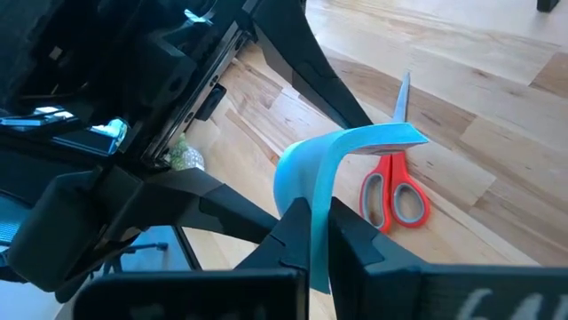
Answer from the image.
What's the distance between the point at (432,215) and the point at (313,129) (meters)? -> About 0.195 m
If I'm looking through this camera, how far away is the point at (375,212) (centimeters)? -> About 32.7 cm
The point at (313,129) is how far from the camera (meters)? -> About 0.416 m
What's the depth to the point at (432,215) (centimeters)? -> About 29.2 cm
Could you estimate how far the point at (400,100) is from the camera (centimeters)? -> About 34.9 cm
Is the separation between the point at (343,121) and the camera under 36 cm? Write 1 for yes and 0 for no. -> 1
